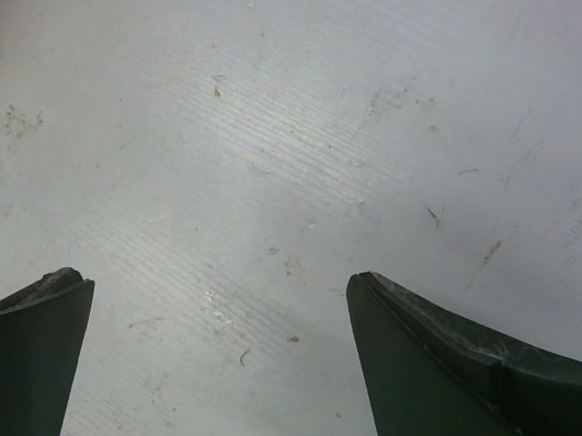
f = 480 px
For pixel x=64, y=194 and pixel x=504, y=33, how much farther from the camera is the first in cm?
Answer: 3.6 cm.
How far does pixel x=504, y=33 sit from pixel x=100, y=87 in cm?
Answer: 20.2 cm.
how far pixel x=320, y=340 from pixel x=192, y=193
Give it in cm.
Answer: 10.0 cm.
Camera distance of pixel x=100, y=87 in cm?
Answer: 25.4 cm.
